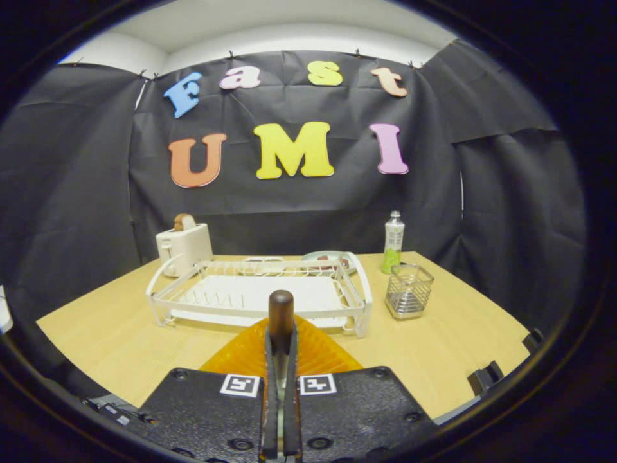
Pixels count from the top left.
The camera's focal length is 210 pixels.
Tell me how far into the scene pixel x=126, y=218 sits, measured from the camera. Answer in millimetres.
It's 741mm away.
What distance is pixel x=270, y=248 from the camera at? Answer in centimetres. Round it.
Looks like 93cm.
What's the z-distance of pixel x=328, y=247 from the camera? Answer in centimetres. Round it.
Its depth is about 94cm.
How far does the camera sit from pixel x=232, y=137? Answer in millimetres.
818mm.
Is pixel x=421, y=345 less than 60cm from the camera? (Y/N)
Y
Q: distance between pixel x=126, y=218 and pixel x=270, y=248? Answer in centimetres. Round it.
Roughly 77cm.
